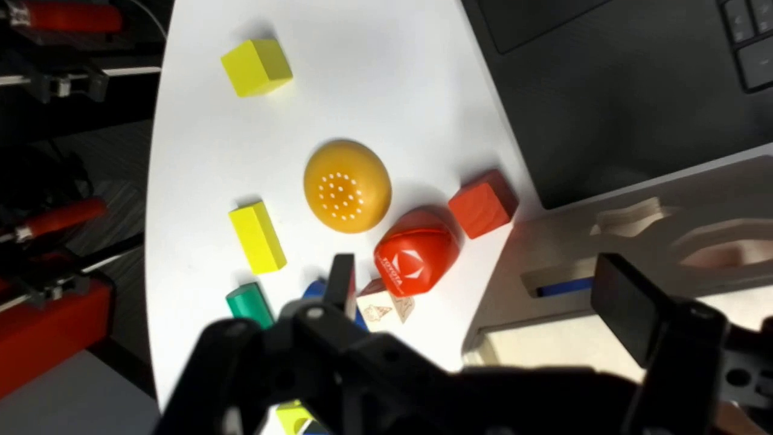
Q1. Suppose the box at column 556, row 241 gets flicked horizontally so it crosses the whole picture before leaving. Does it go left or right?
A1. left

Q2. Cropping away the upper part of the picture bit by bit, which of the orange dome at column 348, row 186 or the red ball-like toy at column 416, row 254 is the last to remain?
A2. the red ball-like toy

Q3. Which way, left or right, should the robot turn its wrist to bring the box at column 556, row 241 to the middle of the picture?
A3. right

